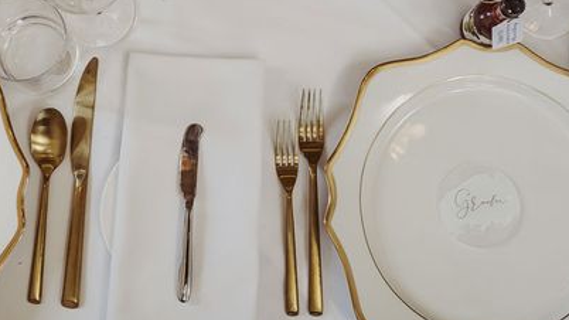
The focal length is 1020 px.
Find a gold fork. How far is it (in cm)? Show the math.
Location: (313, 155)
Opposite edges: (310, 89), (316, 313)
Size in pixels = √((316 - 310)² + (313 - 89)²) = 224 px
Actual size ≈ 21.5 cm
Distance = focal length × actual size / size in pixels = 1020 × 21.5 / 224 = 97.9 cm
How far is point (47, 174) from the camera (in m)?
0.948
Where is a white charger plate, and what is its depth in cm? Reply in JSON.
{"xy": [489, 211], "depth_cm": 97.6}
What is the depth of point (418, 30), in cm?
104.2
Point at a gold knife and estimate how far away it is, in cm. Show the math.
Location: (79, 183)
Opposite edges: (71, 307), (94, 55)
Size in pixels = √((94 - 71)² + (307 - 55)²) = 253 px
Actual size ≈ 23.5 cm
Distance = focal length × actual size / size in pixels = 1020 × 23.5 / 253 = 94.7 cm
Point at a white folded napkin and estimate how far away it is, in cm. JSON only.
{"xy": [160, 218], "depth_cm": 94.0}
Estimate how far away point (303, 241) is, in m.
0.978
